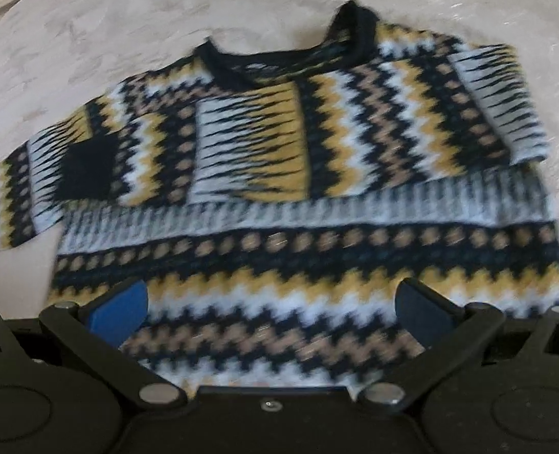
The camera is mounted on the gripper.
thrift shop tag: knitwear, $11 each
- Camera distance of the point at (219, 321)? In mm, please.
- 237 mm.
- Check if the knitted sweater at (321, 176) is closer to camera than the spot at (2, 5). Return a boolean.
- True
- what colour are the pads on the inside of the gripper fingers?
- the pads are blue.
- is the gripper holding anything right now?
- no, its jaws are open and nothing is held between them.
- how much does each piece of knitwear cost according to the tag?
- each piece costs $11.
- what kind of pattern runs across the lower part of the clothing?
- horizontal bands of zigzags and dots
- Please compare the point at (383, 184) and the point at (163, 181) and say which is nearer to the camera.
- The point at (383, 184).
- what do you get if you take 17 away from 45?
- 28
